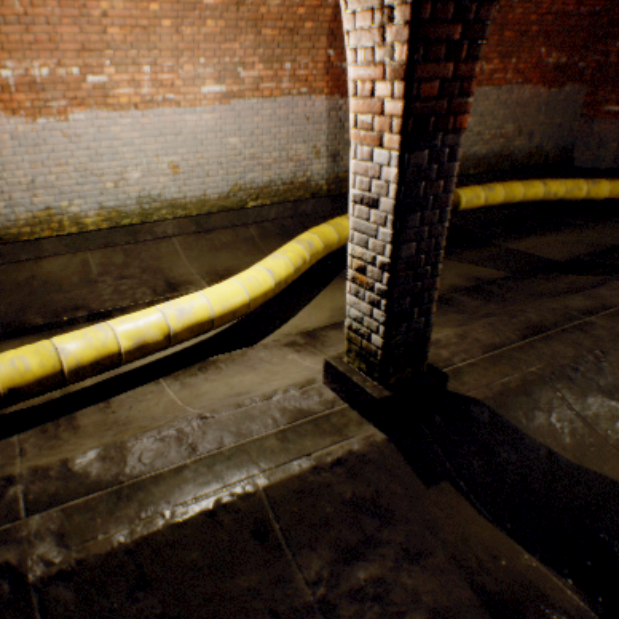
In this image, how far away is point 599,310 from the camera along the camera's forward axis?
544 centimetres

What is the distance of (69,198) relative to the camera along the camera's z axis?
6512 millimetres

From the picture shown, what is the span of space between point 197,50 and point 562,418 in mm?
6082

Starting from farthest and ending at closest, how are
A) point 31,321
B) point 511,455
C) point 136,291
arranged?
point 136,291, point 31,321, point 511,455

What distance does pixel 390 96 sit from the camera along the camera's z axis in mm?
2857

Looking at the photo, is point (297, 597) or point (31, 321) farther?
point (31, 321)

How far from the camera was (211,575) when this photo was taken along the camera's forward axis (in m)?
2.66

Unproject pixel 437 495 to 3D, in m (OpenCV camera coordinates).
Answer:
(0.76, 1.14, 3.35)

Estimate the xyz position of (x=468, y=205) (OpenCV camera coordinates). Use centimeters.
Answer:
(271, -186, 936)

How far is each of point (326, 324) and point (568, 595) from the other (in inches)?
139

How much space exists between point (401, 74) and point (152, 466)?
268cm

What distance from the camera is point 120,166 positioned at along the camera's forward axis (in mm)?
6739

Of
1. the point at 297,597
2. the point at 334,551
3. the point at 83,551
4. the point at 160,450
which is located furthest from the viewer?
the point at 160,450

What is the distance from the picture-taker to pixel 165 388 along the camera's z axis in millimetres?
4438

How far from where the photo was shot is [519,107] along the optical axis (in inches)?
424

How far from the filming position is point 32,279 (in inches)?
243

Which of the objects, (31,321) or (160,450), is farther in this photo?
(31,321)

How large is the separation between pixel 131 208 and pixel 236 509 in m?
5.36

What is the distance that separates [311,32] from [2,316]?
5.88m

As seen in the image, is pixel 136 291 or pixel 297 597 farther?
pixel 136 291

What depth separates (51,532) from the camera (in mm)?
2616

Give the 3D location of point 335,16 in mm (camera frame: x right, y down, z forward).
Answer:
(351, -4380, 7550)

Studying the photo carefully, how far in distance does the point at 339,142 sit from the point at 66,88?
14.5 ft
